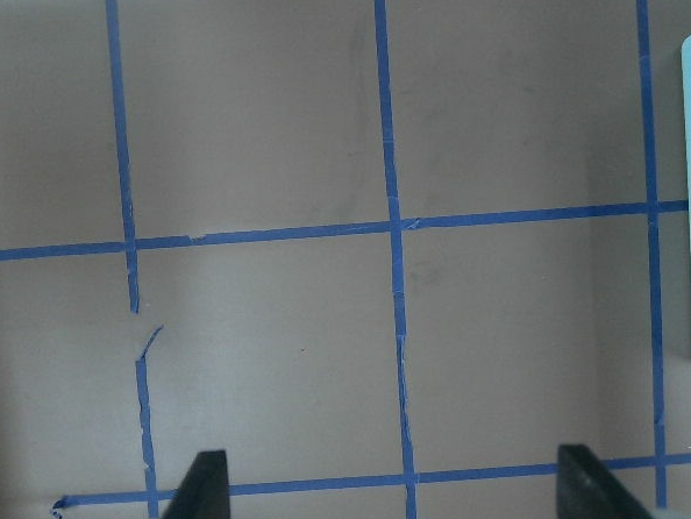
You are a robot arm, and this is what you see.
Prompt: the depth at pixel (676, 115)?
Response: approximately 48.6 cm

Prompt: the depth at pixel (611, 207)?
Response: approximately 49.3 cm

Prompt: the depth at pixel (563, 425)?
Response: approximately 50.6 cm

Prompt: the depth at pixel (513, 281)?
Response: approximately 49.9 cm

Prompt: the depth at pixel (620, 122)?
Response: approximately 48.8 cm

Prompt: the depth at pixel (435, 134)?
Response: approximately 49.2 cm

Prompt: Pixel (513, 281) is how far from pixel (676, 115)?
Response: approximately 21.1 cm

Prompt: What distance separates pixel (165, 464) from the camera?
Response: approximately 51.5 cm

